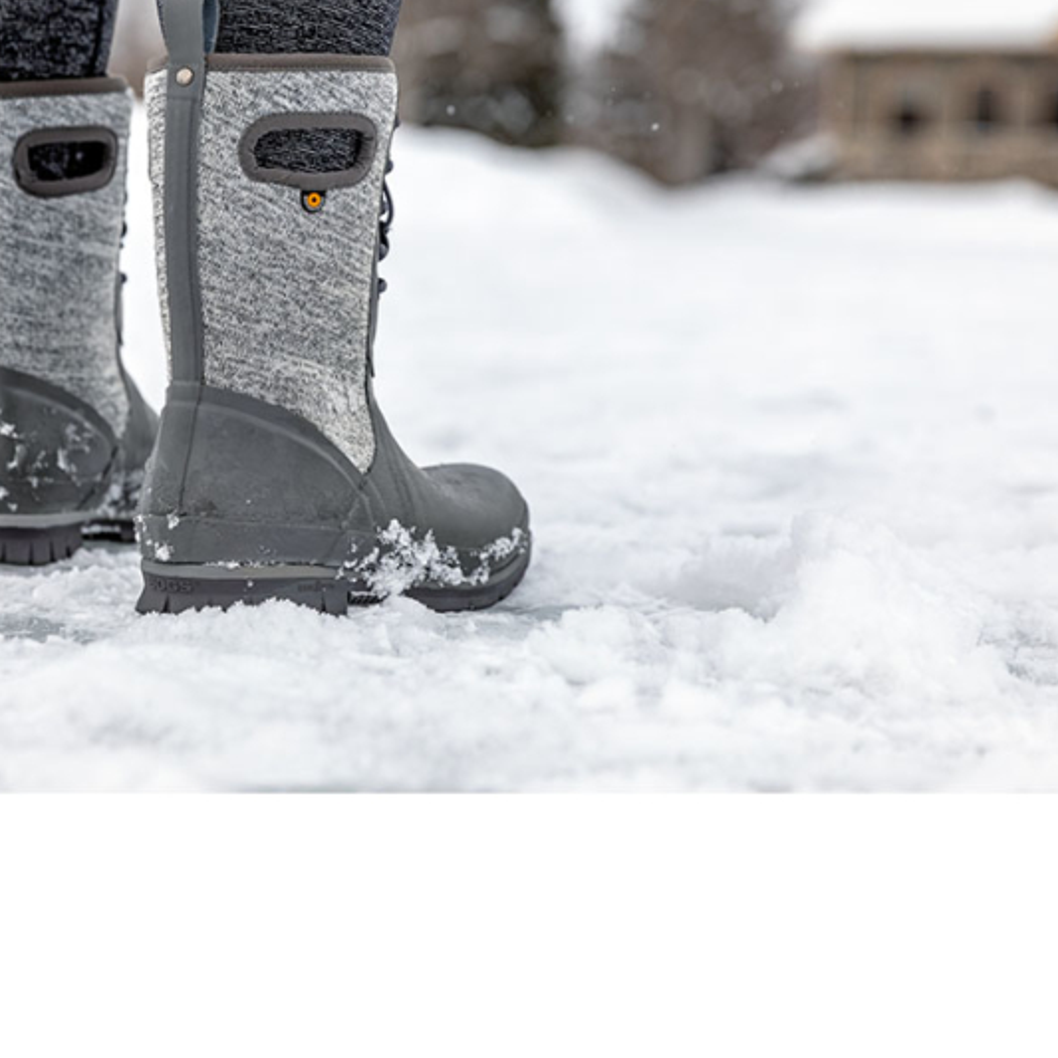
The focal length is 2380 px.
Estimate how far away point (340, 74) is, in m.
1.260
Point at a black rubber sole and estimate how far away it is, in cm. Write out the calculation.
Location: (306, 590)
Endpoints: (143, 590), (521, 578)
Span in pixels = sqrt((521 - 143)^2 + (590 - 578)^2) = 378 px
Physical span: about 20.0 cm
Depth = focal length * physical span / span in pixels = 2380 * 20.0 / 378 = 125.9 cm
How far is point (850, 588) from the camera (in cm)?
126.3
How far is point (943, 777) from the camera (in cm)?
107.6
